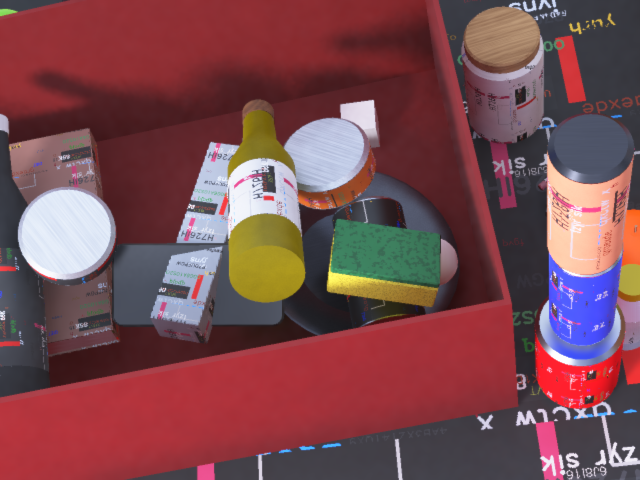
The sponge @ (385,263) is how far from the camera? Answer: roughly 896 mm
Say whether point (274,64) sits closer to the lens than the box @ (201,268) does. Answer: no
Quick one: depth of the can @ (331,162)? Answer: roughly 986 mm
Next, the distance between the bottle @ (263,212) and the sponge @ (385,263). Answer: roughly 108 mm
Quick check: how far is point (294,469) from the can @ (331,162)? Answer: roughly 285 mm
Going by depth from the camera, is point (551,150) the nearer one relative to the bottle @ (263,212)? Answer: yes
